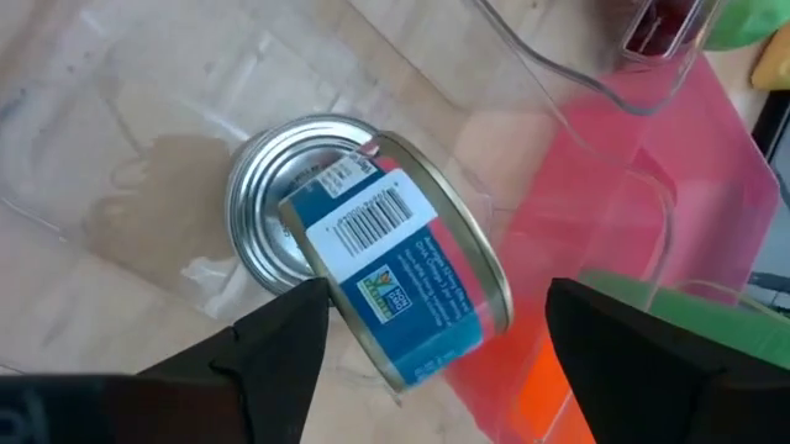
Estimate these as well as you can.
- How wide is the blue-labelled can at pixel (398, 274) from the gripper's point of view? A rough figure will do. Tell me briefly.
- Around 0.04 m, I'd say.
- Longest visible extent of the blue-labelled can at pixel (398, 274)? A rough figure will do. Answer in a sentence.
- I'd put the blue-labelled can at pixel (398, 274) at 0.07 m.
